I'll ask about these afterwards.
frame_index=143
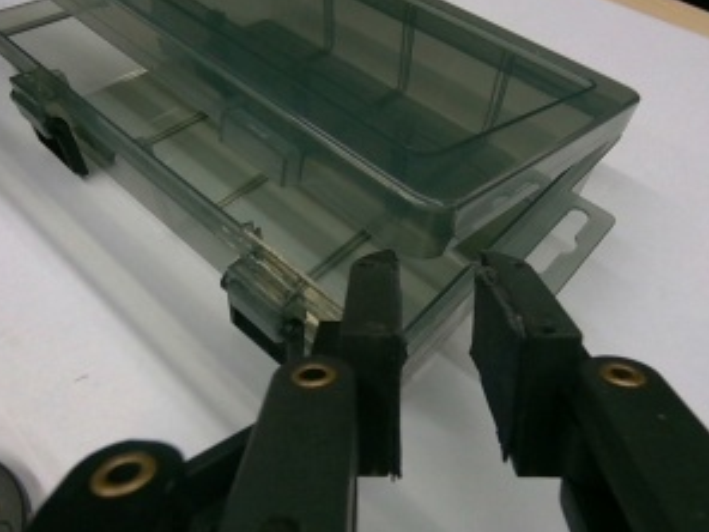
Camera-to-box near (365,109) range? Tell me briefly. The camera is 23.5 centimeters from the box near (365,109).
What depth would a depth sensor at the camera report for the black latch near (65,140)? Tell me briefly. Roughly 19.0 centimeters from the viewpoint.
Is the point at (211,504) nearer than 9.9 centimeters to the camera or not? yes
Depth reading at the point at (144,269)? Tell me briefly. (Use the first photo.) Approximately 17.9 centimeters.
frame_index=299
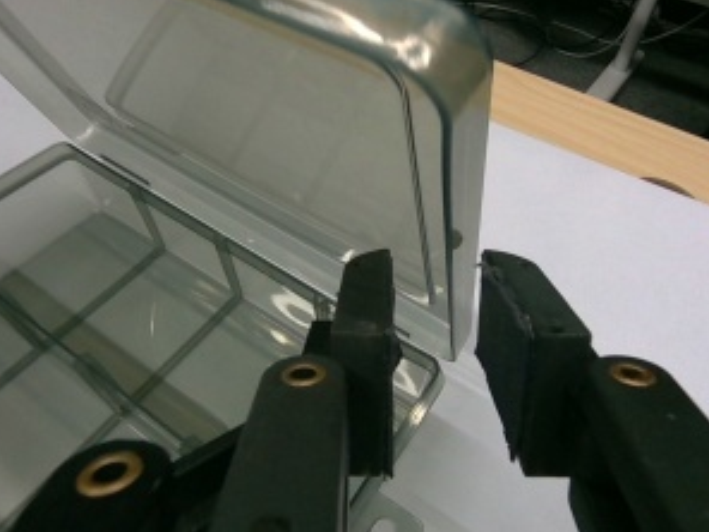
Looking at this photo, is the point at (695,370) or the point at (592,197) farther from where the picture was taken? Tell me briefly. The point at (592,197) is further away.
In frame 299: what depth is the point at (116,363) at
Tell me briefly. Roughly 21.7 centimeters.
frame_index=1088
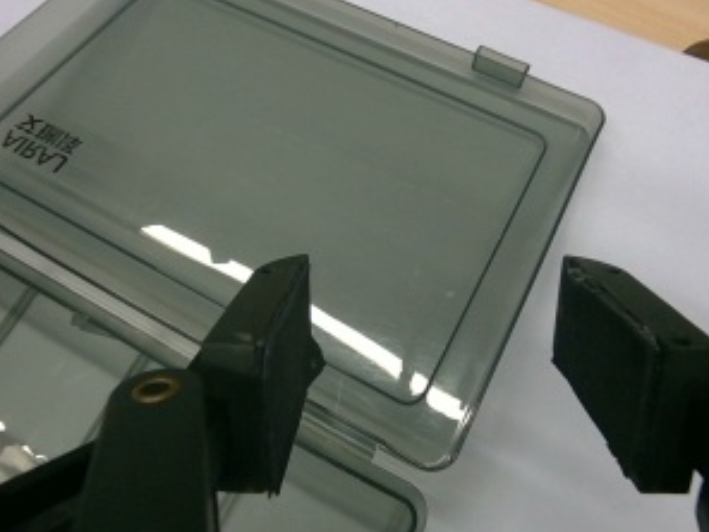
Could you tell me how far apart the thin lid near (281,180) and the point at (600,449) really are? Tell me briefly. I'd say 13.7 centimeters.
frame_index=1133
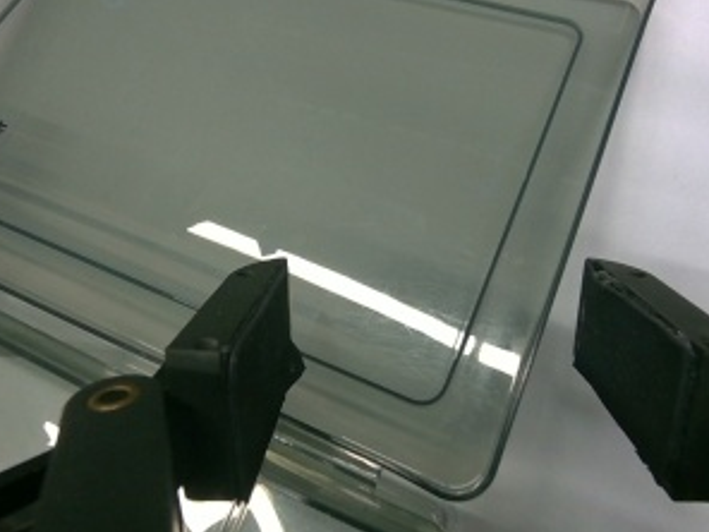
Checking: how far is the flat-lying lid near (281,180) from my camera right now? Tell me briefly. About 14.7 centimeters from the camera.
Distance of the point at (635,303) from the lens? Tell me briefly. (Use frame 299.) About 23.0 centimeters.
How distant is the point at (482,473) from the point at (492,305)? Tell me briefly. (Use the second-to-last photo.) They're about 5.2 centimeters apart.
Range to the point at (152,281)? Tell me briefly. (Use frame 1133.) The camera is 14.9 centimeters from the point at (152,281).
